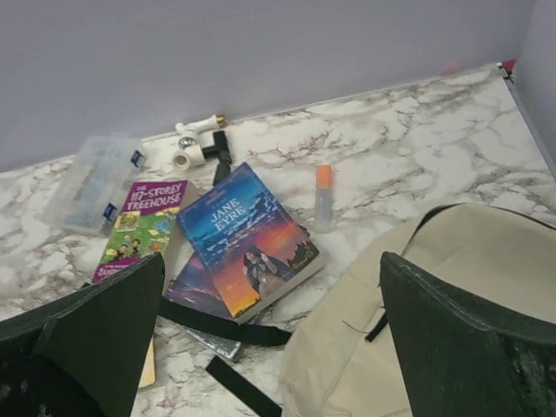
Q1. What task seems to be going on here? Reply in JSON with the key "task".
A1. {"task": "unclear from one photo; possibly picking up or sorting items on a table"}

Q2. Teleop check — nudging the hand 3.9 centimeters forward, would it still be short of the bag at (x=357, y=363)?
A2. yes

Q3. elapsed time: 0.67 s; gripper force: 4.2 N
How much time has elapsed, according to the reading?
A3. The elapsed time is 0.67 s.

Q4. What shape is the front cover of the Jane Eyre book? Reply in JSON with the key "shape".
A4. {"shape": "rectangle"}

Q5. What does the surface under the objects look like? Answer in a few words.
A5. White marble pattern with grey veins

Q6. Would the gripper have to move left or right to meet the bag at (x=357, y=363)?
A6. right

